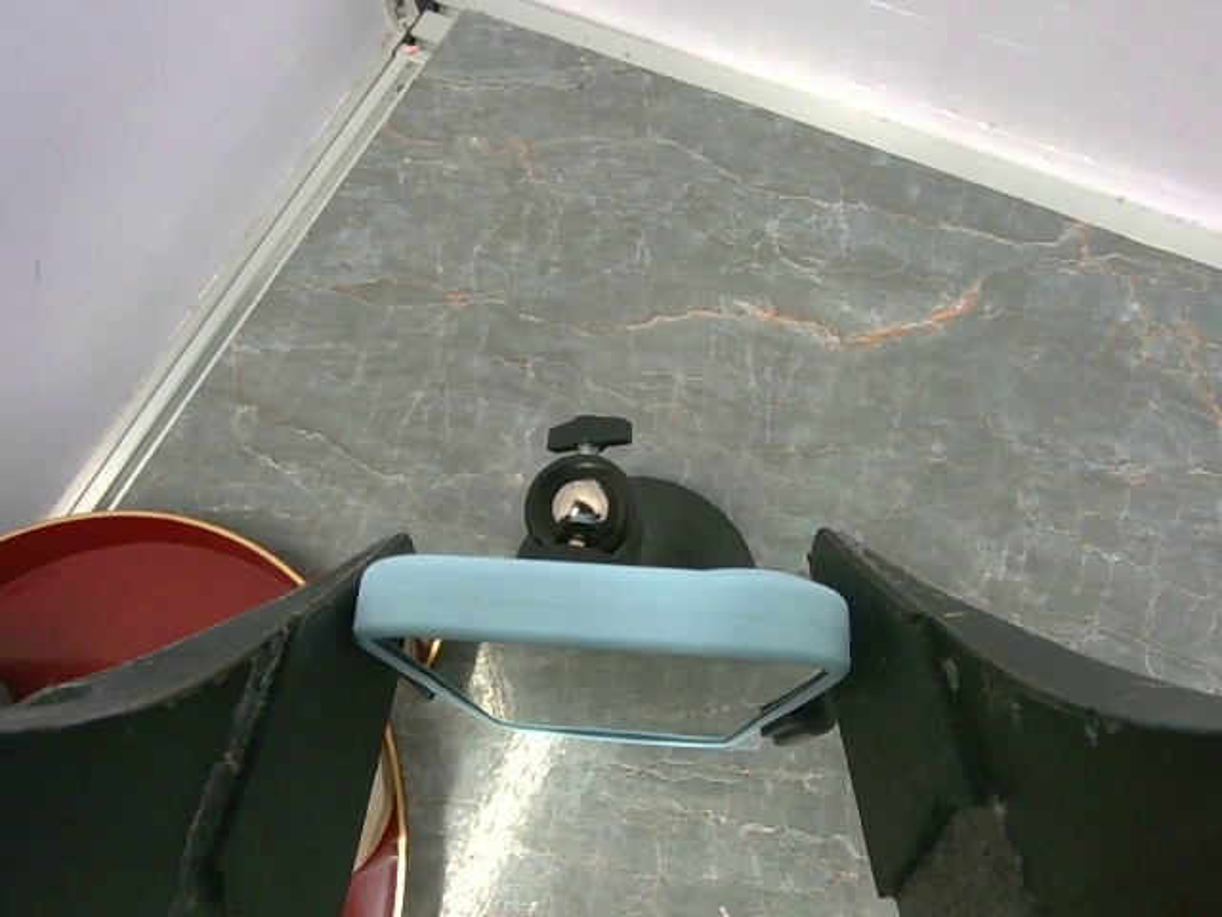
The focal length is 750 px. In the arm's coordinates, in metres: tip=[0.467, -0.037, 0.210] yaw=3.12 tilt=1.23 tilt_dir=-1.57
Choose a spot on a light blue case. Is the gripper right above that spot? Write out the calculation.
Light blue case: pixel (760, 616)
Spot straight below the gripper: (646, 654)
Error right in the image ≈ 0.023 m
Error up in the image ≈ -0.018 m, ignoring height (the point only appears above the landing spot because of the viewpoint)
Image right, in the arm's axes = (cos(yaw), sin(yaw)) = (cos(3.12), sin(3.12)) = (-1.000, 0.022)
Image up, in the arm's axes = (-sin(yaw), cos(yaw)) = (-0.022, -1.000)
Move = error right × image right + error up × image up = 0.023 × (-1.000, 0.022) + (-0.018) × (-0.022, -1.000) = (-0.023, 0.019) m
Target = tip + move = (0.467, -0.037) + (-0.023, 0.019) = (0.444, -0.018) m
Distance to move = √((-0.023)² + 0.019²) = 0.030 m
Lined up (within 0.02 m)? 0.030 ≥ 0.02, so no
